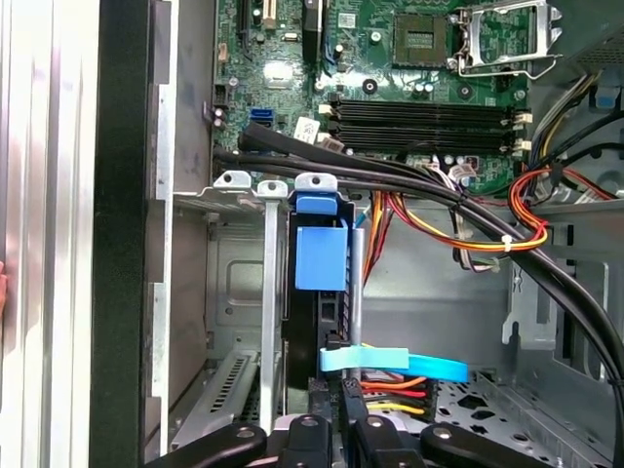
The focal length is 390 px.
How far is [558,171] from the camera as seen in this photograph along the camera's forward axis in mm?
259

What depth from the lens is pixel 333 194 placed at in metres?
0.161

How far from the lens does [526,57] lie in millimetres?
281

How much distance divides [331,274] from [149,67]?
0.105 metres

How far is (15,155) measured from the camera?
0.313 meters

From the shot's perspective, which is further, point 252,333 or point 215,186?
point 252,333

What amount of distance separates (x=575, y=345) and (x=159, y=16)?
0.354 m

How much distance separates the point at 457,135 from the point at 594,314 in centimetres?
15.8

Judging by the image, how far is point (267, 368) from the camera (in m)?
0.161

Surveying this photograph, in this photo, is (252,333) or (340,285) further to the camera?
(252,333)

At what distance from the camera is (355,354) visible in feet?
0.503

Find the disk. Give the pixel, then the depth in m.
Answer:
(321,254), 0.159 m

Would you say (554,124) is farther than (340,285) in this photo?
Yes

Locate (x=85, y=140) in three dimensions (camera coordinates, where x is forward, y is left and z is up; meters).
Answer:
(0.313, 0.186, 0.080)

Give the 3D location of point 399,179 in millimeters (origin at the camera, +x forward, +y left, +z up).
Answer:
(233, -53, 35)

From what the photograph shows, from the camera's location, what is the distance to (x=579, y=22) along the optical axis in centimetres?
25.7

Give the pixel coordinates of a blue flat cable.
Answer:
(388, 361)

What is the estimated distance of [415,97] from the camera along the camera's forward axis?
11.75 inches

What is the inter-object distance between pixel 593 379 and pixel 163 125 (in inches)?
10.70
